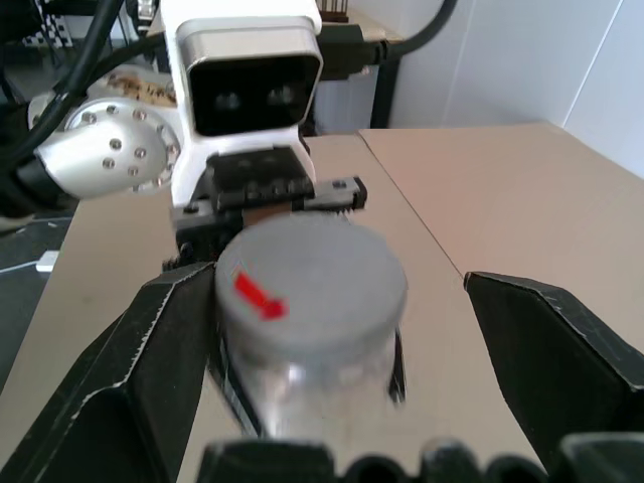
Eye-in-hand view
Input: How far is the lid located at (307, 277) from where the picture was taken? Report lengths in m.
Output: 0.097 m
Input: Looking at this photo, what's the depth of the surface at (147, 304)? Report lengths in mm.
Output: 71 mm
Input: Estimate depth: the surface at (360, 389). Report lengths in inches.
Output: 3.7 in
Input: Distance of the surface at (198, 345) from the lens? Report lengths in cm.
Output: 8.6 cm
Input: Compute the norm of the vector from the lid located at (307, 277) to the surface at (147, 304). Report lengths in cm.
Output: 3.8 cm
